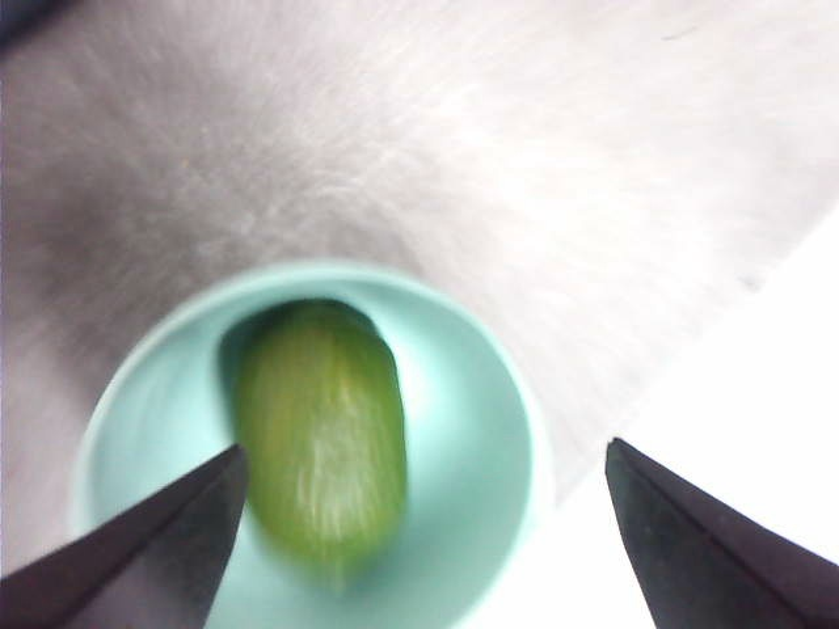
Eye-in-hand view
1. Which is closest to the gripper fingers — the bowl at 485,433 or the avocado at 321,454?
The avocado.
